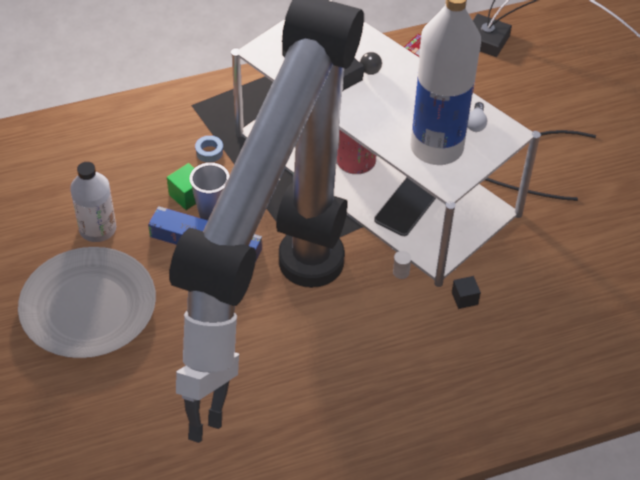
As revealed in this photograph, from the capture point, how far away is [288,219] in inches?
78.41

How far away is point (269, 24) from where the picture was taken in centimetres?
341.1

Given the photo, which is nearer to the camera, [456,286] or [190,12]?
[456,286]

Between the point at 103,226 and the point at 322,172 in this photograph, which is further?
the point at 103,226

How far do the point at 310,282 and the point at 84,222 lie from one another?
15.64 inches

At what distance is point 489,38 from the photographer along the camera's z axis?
243.6cm

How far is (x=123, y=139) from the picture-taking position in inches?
90.33

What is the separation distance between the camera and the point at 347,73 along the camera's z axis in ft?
6.782

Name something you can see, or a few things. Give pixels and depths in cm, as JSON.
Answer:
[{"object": "cube", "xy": [466, 292], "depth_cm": 204.4}, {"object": "phone", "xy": [404, 208], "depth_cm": 217.9}]

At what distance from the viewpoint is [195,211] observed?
7.182ft

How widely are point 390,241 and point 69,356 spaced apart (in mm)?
577

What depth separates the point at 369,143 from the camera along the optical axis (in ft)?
6.616

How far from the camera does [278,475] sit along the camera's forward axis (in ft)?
6.132

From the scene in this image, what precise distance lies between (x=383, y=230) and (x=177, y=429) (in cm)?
51.3

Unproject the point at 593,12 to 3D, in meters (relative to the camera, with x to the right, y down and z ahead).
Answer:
(0.558, -0.464, 2.537)

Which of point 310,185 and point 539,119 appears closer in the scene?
point 310,185

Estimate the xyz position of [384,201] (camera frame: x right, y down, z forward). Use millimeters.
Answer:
(114, -68, 2199)

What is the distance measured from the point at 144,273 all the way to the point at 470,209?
1.906 ft
